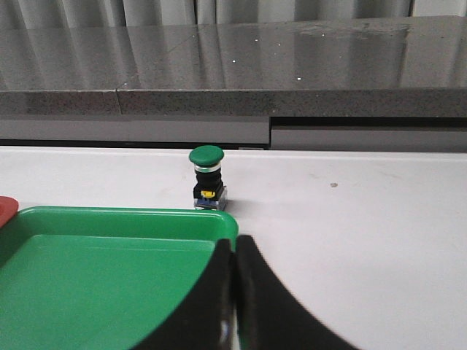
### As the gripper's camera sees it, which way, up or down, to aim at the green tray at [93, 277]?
Down.

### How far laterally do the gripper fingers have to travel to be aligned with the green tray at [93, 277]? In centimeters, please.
Left 13.5 cm.

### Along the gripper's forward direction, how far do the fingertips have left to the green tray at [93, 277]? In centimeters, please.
18.4 cm.

